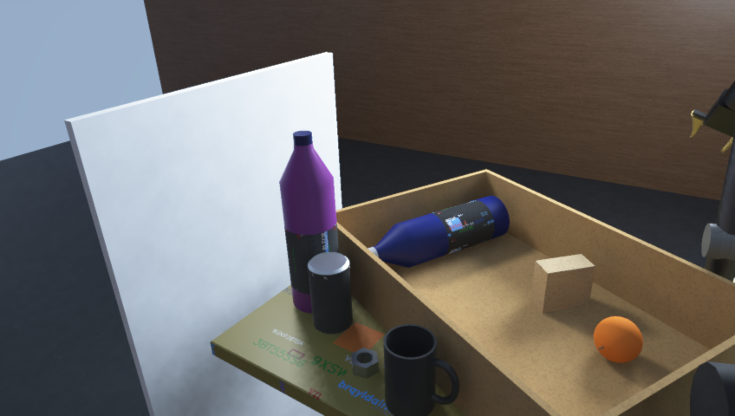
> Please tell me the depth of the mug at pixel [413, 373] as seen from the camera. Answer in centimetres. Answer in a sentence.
The mug at pixel [413, 373] has a depth from the camera of 67.1 cm.
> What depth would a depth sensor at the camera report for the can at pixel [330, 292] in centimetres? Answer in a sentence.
Along the camera's viewing axis, the can at pixel [330, 292] is 83.1 cm out.
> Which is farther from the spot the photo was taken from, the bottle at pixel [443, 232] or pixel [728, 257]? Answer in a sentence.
Out of the bottle at pixel [443, 232] and pixel [728, 257], the one further from the camera is the bottle at pixel [443, 232].
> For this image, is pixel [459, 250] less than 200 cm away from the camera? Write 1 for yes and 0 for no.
1
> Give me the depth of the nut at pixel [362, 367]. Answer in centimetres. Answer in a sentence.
Seen from the camera, the nut at pixel [362, 367] lies at a depth of 77.2 cm.
